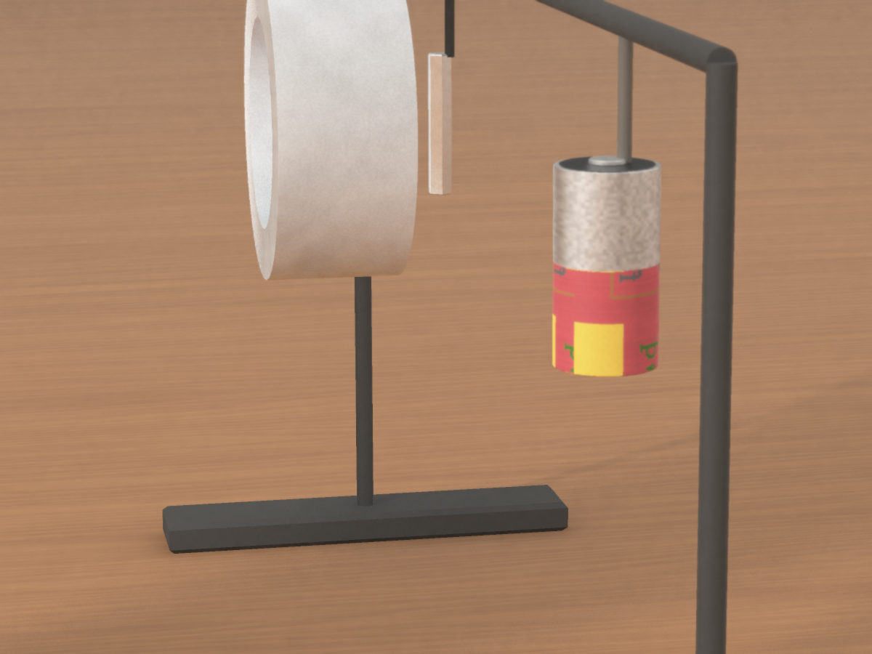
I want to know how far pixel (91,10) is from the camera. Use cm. 313 cm
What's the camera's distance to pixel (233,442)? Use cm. 121 cm
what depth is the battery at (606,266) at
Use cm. 64 cm
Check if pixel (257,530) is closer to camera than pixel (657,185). no
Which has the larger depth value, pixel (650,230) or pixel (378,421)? pixel (378,421)
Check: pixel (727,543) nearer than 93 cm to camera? yes
